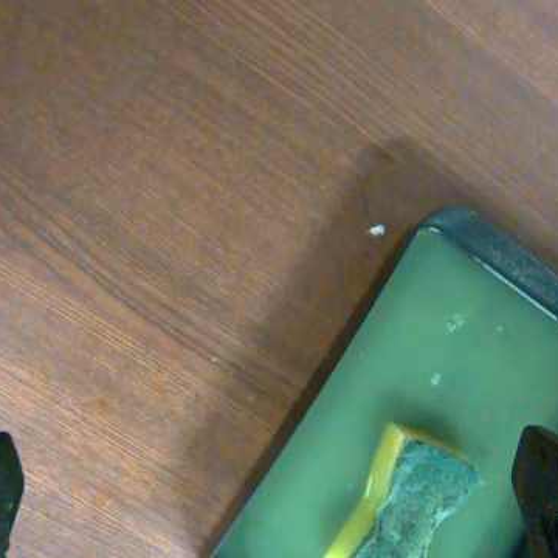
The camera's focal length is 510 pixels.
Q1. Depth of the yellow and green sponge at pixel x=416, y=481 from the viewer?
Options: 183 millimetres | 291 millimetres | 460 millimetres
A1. 291 millimetres

